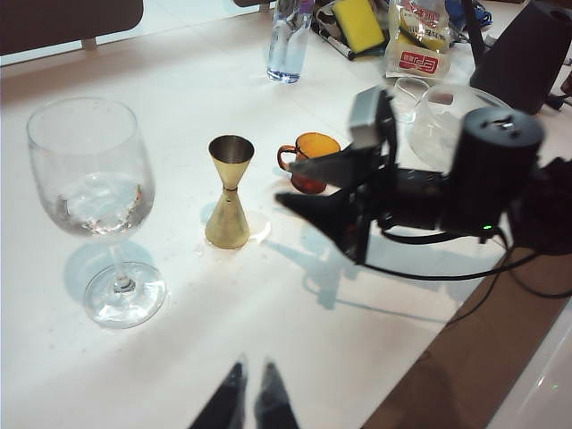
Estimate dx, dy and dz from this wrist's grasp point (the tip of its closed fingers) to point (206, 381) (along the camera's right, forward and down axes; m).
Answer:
(-0.067, 0.262, 0.107)

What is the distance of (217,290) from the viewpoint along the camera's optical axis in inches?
16.47

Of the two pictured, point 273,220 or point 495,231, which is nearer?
point 495,231

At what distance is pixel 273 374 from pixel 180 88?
0.471 m

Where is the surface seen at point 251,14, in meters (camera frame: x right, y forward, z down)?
(-0.090, 0.872, -0.430)

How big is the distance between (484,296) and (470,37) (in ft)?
3.097

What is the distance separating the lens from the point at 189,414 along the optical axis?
33.7cm

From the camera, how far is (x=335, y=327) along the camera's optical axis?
41.3 centimetres

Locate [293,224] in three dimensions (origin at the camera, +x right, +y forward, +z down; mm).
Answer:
(0, 496, 11)

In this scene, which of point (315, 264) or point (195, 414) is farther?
point (315, 264)

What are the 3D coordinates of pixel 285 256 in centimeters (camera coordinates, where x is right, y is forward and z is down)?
(-0.9, 46.2, 4.7)

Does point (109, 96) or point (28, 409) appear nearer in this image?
point (28, 409)

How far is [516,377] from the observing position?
0.429 m

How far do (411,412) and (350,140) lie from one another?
33.99 inches

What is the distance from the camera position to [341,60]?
807mm

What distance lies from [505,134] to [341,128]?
13.73 inches

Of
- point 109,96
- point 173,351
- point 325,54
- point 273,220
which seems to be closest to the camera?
point 173,351

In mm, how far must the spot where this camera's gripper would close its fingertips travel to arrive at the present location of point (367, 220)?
274

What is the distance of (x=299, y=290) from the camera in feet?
1.428

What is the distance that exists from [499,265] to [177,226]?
39.5 cm

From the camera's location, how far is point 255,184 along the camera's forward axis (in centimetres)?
53.1

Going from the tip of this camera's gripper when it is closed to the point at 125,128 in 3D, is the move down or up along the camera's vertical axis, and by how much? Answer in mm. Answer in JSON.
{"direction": "up", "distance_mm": 100}

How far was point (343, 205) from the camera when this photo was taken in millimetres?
370

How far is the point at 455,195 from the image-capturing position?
1.172 ft

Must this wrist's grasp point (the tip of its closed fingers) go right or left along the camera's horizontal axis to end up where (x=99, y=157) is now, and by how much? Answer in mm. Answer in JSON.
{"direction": "left", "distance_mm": 114}

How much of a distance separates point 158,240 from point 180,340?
0.120 meters

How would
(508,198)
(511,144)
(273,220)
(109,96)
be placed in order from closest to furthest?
(511,144) < (508,198) < (273,220) < (109,96)
